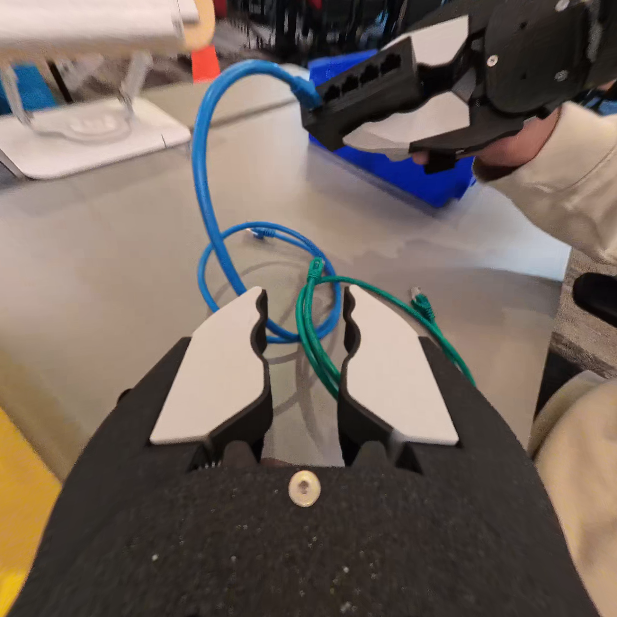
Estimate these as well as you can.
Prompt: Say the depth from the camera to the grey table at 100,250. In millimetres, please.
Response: 270 millimetres, roughly.

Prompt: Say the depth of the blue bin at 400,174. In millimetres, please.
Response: 409 millimetres, roughly.

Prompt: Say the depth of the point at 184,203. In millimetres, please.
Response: 330 millimetres, roughly.

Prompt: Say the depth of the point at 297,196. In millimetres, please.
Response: 373 millimetres, roughly.

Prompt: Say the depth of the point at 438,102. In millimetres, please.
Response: 187 millimetres, roughly.

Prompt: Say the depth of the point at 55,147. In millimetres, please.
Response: 348 millimetres, roughly.

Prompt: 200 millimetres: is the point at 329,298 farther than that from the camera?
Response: yes

